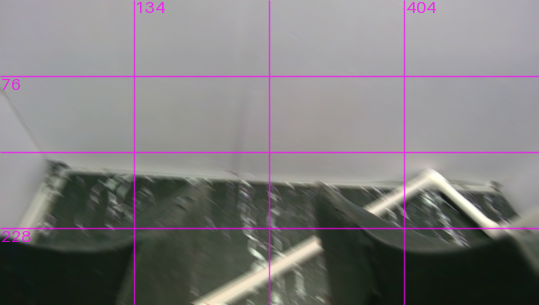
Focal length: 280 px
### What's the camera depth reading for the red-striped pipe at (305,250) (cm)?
51.8

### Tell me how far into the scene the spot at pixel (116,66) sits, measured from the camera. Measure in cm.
42.8

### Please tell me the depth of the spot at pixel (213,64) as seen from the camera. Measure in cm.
43.7

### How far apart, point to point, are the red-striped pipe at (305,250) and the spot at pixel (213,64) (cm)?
37.2

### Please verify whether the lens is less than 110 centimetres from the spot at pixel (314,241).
Yes

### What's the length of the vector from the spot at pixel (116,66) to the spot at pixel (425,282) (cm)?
48.7

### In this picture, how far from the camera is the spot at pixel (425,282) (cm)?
5.2

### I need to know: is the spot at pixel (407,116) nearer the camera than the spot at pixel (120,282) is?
No

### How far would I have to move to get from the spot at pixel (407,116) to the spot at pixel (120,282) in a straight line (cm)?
60.5

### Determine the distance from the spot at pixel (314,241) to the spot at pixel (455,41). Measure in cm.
42.3

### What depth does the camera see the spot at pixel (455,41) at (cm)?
44.9

